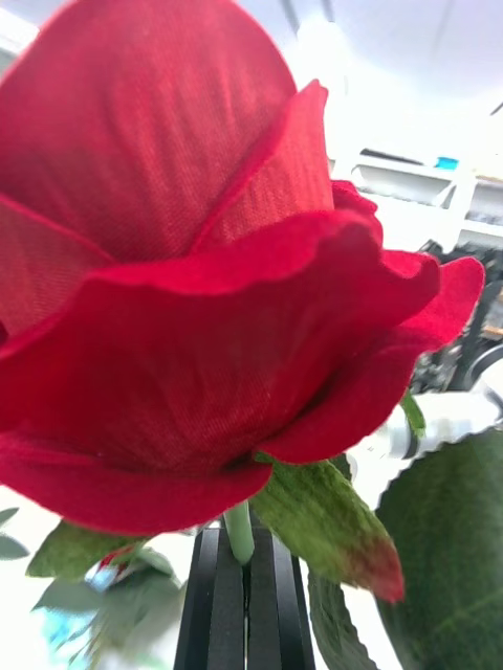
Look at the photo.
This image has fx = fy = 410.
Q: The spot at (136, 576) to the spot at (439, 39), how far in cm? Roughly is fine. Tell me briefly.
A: Close to 461 cm.
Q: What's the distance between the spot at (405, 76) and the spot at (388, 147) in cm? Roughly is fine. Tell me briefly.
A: Straight line: 109 cm.
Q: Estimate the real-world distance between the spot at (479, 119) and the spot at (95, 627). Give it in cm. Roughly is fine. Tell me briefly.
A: Approximately 636 cm.
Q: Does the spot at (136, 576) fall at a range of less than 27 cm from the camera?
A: Nope.
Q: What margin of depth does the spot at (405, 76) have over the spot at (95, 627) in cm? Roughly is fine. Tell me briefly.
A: That's about 399 cm.
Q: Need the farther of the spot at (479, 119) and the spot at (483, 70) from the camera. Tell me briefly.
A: Looks like the spot at (479, 119).
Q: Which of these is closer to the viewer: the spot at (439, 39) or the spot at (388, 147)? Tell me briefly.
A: Going with the spot at (439, 39).
